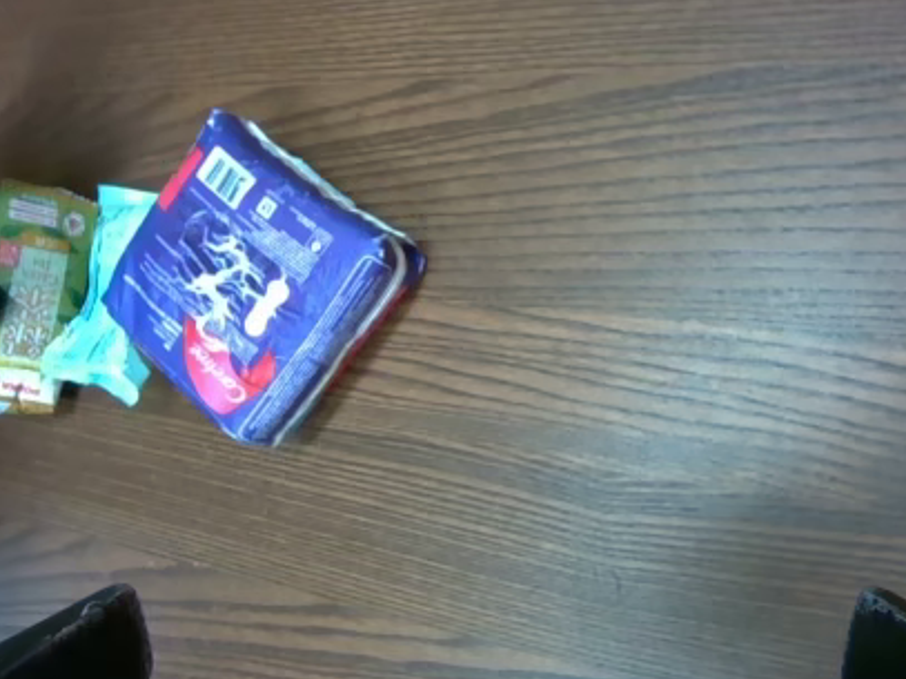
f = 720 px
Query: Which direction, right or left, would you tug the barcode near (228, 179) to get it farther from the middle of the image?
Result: left
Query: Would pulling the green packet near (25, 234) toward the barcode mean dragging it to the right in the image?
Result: yes
